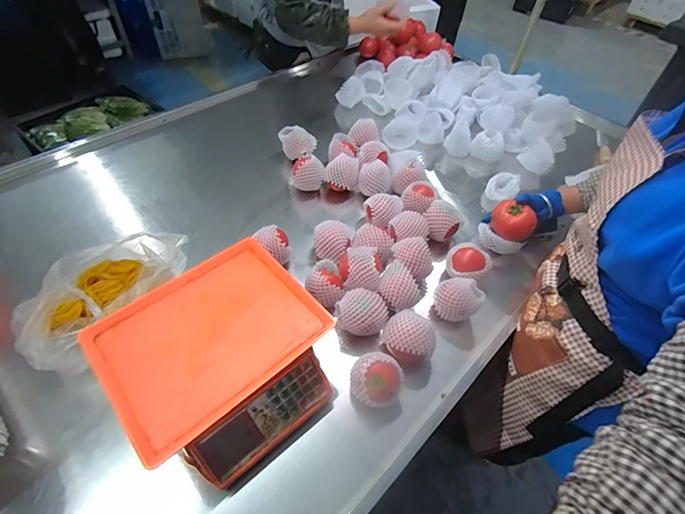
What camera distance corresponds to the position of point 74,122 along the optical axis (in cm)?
185.4

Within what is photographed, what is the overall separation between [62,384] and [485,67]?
1.426 metres

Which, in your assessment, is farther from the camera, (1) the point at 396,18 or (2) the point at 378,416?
(1) the point at 396,18

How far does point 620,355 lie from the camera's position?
1.798 feet

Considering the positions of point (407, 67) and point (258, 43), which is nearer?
point (407, 67)

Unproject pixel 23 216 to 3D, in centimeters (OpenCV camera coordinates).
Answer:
(-72.3, -9.2, 82.7)

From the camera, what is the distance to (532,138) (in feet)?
3.435

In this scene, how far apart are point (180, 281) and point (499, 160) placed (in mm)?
913

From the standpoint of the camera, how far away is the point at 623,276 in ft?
1.644

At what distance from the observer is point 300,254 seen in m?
0.805

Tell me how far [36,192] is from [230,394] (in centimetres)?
78.5

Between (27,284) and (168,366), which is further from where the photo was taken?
(27,284)

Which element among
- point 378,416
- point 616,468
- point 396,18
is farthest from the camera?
point 396,18

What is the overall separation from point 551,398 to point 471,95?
891 mm

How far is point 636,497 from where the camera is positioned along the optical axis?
0.980 ft

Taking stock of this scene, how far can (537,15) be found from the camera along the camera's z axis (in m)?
1.213

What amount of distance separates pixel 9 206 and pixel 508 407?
1.183m

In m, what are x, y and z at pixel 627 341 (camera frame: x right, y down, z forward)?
(0.417, 0.123, 0.534)

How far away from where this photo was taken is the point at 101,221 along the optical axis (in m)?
0.820

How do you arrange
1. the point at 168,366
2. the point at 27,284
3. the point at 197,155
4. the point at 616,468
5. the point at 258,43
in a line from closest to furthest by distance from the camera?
the point at 616,468
the point at 168,366
the point at 27,284
the point at 197,155
the point at 258,43

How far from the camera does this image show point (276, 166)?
1.006 m

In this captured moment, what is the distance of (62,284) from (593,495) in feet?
2.424

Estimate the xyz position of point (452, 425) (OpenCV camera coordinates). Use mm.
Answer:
(420, 642, 1390)
